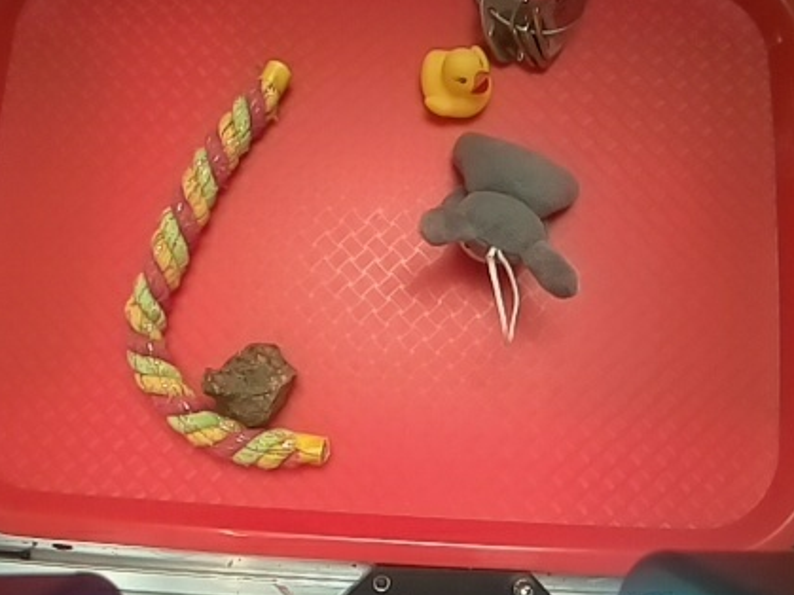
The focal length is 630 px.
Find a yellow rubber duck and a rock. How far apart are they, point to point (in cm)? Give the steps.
Yellow rubber duck: at (457, 80), depth ≈ 28.1 cm
Rock: at (251, 383), depth ≈ 26.3 cm
Gap in the image plane ≈ 16.6 cm
Depth gap = 28.1 - 26.3 = 1.8 cm
Distance = sqrt(gap in the image plane^2 + depth gap^2) = sqrt(16.6^2 + 1.8^2) = 16.7 cm
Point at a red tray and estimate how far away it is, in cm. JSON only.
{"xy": [688, 455], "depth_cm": 28.5}
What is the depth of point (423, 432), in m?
0.287
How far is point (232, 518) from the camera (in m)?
0.280
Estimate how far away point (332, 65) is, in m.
0.302
